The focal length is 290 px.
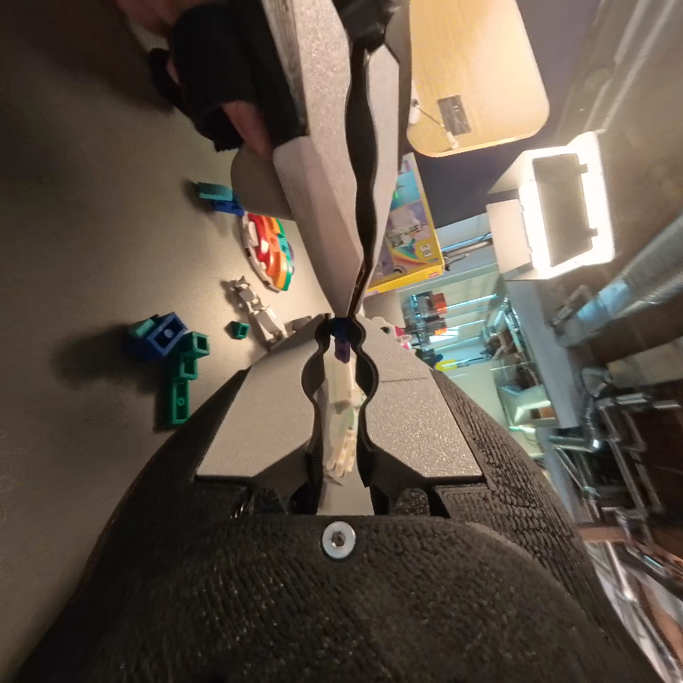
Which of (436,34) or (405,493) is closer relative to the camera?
(405,493)

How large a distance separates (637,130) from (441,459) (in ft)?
13.80

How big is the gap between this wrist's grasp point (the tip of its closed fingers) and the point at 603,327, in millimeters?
4367

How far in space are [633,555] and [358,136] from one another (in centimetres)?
557.7

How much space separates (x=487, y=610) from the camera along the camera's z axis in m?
0.04

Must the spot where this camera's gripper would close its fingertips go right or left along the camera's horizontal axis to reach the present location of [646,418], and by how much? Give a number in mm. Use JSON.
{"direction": "right", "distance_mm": 3694}

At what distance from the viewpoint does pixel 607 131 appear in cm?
263.8

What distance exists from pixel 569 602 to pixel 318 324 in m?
0.10

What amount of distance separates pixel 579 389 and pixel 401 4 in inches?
215.87

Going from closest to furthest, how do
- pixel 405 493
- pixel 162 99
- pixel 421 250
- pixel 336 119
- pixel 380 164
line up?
pixel 405 493, pixel 336 119, pixel 380 164, pixel 162 99, pixel 421 250

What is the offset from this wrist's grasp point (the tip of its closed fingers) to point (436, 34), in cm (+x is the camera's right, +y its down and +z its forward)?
(16.2, -51.1, 33.6)

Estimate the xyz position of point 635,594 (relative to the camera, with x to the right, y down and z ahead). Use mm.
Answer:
(4066, 3495, 3962)

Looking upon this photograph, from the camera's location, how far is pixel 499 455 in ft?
0.23

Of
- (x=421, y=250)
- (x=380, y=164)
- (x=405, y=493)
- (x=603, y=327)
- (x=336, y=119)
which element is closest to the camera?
(x=405, y=493)

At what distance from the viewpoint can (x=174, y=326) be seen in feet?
0.34

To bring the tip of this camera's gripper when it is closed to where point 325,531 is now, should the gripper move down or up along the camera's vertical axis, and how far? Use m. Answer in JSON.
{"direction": "down", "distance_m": 0.048}

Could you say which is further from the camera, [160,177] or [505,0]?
[505,0]

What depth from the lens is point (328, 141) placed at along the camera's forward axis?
89mm

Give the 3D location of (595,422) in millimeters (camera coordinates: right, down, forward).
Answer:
(3519, 1125, 3967)

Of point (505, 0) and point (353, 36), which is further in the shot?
point (505, 0)

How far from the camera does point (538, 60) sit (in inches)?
51.01

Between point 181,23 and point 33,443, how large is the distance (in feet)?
0.39

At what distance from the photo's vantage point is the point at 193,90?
0.288ft

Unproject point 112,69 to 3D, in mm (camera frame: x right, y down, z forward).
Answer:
(-94, -112, 118)

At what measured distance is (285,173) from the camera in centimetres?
9.1

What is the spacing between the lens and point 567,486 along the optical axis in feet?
15.61

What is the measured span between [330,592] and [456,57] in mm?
710
